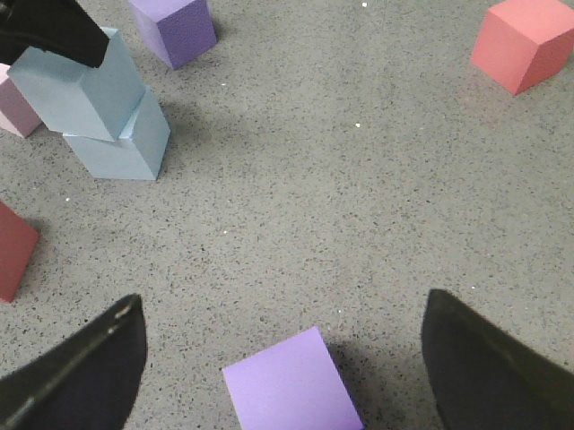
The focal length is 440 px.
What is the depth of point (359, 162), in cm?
40.1
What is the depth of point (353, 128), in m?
0.422
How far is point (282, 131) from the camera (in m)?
0.426
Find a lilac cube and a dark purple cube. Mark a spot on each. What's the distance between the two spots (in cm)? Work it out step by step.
Lilac cube: pixel (291, 381), depth ≈ 25.1 cm
Dark purple cube: pixel (175, 30), depth ≈ 45.0 cm
Offset across the image ≈ 30.0 cm
Depth offset = 45.0 - 25.1 = 19.9 cm
Total distance = √(offset across the image² + depth offset²) = √(30.0² + 19.9²) = 36.0 cm
